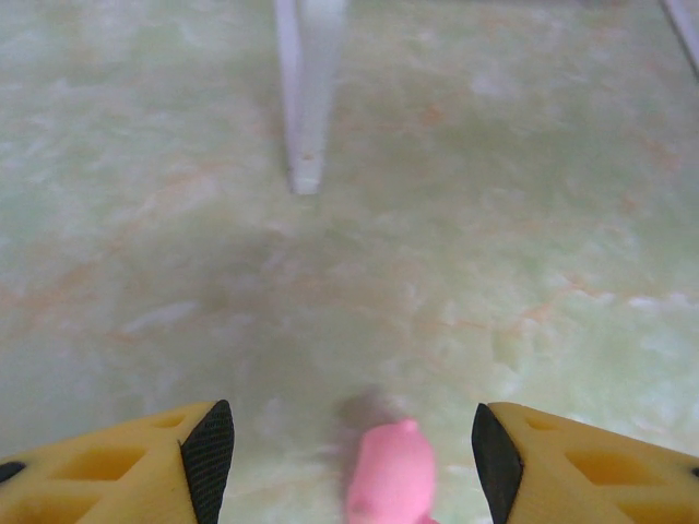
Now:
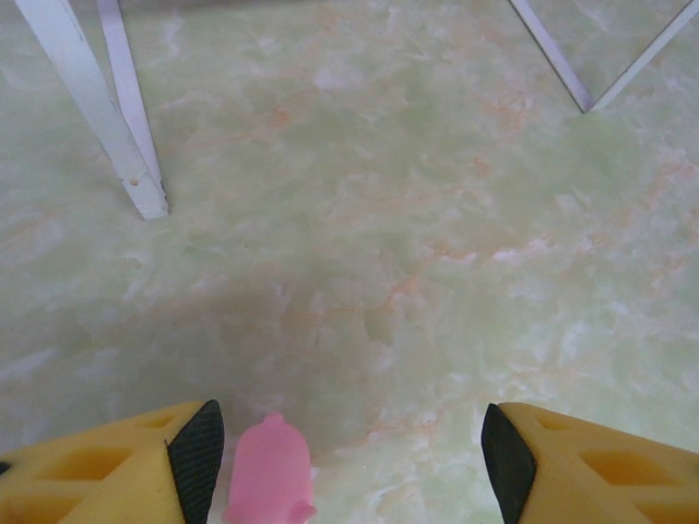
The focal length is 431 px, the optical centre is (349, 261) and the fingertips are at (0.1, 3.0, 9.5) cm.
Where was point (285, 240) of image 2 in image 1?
[424, 242]
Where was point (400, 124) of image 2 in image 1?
[550, 145]
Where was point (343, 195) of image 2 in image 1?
[485, 207]
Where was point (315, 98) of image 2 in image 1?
[468, 102]
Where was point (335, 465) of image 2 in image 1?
[448, 481]
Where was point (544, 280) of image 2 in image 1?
[680, 337]
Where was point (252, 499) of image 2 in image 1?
[380, 500]
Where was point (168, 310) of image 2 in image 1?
[305, 289]
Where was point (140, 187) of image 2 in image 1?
[310, 162]
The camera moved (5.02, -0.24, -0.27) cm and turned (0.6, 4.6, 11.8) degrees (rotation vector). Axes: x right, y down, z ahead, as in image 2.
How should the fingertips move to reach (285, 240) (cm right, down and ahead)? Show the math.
Same point in image 1: (424, 242)
Lens distortion: small
Without the rotation = (424, 242) rotated by (-0.6, -4.6, -11.8) degrees = (384, 235)
Disparity in x = 384 - 285 = 99 px
Pixels from centre = 384 - 349 = 35 px
Depth = (focal length × move right - pixels from centre × move ahead) / disparity = (431 × 5.02 - 35 × (-0.27)) / 99 = (2163.62 - (-9.45)) / 99 = 2173.07 / 99 = 22.0 cm
Right of the camera = (x - centre x) × depth / focal length = (285 - 349) × 22.0 / 431 = -3.3 cm
Down from the camera = (y - centre y) × depth / focal length = (240 - 261) × 22.0 / 431 = -1.1 cm
From the fingertips = (right, down, depth) - fingertips = (-3.3, -1.1, 22.0) - (0.1, 3.0, 9.5) = (-3.4, -4.1, 12.5) cm
Between the fingers? no
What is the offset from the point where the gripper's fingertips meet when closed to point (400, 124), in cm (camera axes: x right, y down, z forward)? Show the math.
Same point in image 1: (550, 145)
Lens distortion: small
Without the rotation = (550, 145) rotated by (-0.6, -4.6, -11.8) degrees = (483, 119)
Disparity in x = 483 - 400 = 83 px
Pixels from centre = 483 - 349 = 134 px
Depth = (focal length × move right - pixels from centre × move ahead) / disparity = (431 × 5.02 - 134 × (-0.27)) / 83 = (2163.62 - (-36.18)) / 83 = 2199.8 / 83 = 26.5 cm
Right of the camera = (x - centre x) × depth / focal length = (400 - 349) × 26.5 / 431 = 3.1 cm
Down from the camera = (y - centre y) × depth / focal length = (124 - 261) × 26.5 / 431 = -8.4 cm
From the fingertips = (right, down, depth) - fingertips = (3.1, -8.4, 26.5) - (0.1, 3.0, 9.5) = (3.0, -11.4, 17.0) cm
Between the fingers? no
